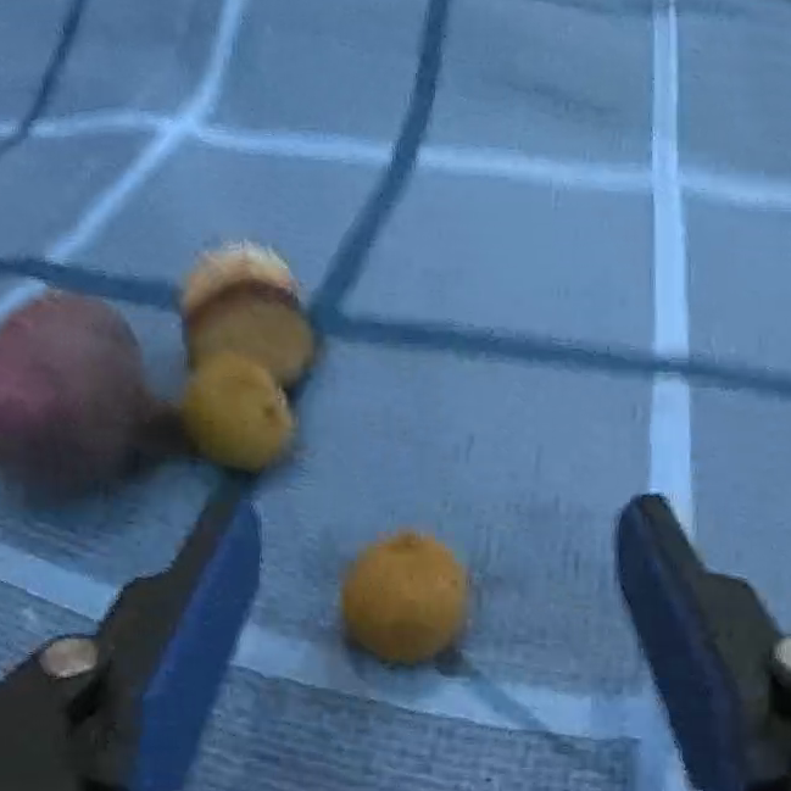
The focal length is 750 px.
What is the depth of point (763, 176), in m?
0.280
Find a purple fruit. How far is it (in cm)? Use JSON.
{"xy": [59, 404], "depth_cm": 14.8}
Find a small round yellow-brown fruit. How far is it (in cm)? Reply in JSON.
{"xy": [404, 596], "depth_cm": 13.6}
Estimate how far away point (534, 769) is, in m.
0.124
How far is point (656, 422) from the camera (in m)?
0.191
